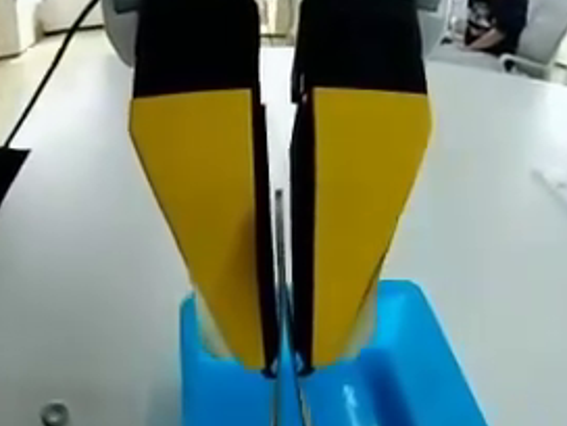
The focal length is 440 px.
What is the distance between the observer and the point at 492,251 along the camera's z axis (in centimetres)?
33.5

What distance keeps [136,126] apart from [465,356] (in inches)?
9.68

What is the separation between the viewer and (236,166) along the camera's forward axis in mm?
69

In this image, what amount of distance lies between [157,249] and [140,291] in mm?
42

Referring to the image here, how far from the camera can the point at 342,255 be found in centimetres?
7.0

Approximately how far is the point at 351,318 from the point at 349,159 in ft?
0.084

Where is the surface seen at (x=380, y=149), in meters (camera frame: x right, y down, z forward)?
(0.016, -0.011, 0.070)

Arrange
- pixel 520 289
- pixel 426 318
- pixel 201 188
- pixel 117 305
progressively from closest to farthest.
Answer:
pixel 201 188
pixel 426 318
pixel 117 305
pixel 520 289

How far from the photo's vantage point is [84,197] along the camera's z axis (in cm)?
35.5

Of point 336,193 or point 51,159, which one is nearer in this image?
point 336,193

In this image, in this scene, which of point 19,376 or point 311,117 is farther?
point 19,376

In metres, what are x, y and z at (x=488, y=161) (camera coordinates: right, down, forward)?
(0.238, -0.064, 0.474)

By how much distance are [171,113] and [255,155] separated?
0.015 meters

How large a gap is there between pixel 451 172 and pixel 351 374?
285mm

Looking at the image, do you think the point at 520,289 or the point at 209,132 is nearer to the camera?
the point at 209,132

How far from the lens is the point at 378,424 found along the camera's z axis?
20.4 cm

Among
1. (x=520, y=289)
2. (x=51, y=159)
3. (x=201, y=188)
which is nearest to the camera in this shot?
(x=201, y=188)

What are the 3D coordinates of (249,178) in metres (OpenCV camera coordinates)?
(-0.005, -0.005, 0.069)

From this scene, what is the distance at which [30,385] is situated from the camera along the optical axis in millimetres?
204

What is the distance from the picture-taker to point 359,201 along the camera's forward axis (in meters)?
0.070

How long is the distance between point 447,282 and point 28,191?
367 mm

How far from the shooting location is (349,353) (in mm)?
72

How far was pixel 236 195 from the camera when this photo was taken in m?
0.069
